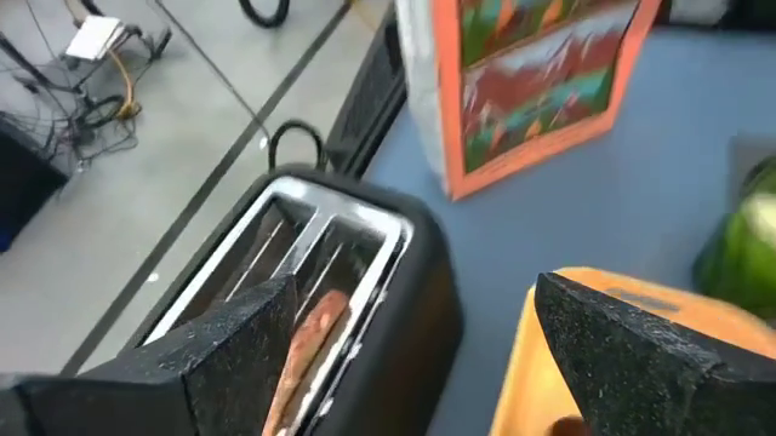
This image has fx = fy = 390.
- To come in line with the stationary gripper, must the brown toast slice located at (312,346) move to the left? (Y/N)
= N
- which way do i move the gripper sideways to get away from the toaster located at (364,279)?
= right
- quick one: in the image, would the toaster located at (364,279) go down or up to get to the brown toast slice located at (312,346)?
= down
